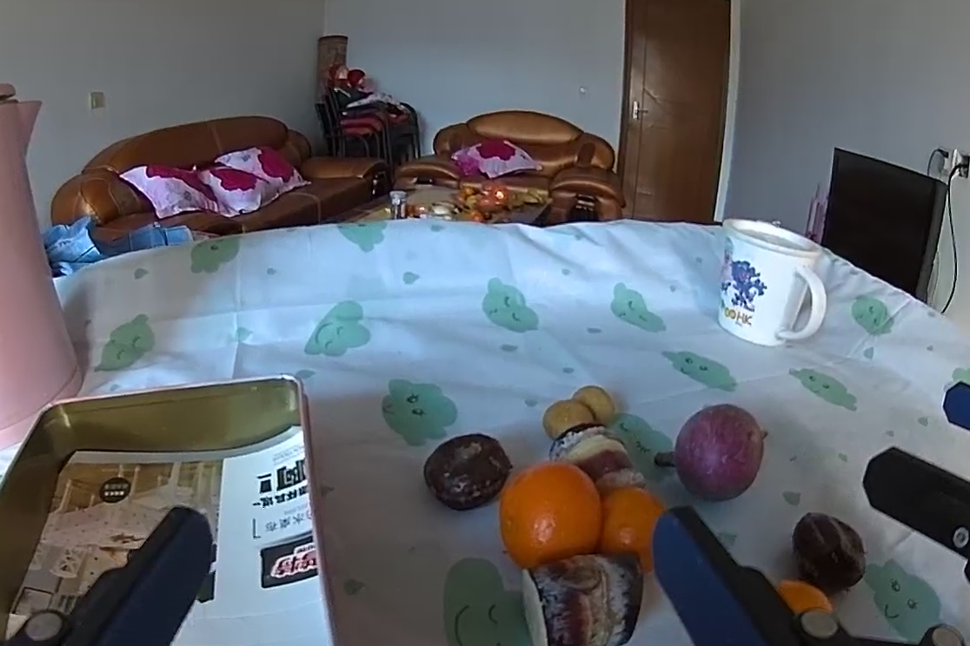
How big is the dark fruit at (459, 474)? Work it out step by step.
Actual size ~ 3.9 cm
Endpoints: (430, 489), (504, 452)
Apparent size = sqrt((504 - 430)**2 + (489 - 452)**2) = 83 px
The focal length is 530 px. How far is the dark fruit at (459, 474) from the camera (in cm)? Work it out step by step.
Depth = focal length * actual size / apparent size = 530 * 3.9 / 83 = 24.9 cm
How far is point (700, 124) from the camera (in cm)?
361.1
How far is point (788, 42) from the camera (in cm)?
236.9
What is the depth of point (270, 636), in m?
0.178
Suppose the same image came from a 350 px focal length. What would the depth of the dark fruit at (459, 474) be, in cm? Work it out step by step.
Depth = focal length * actual size / apparent size = 350 * 3.9 / 83 = 16.4 cm
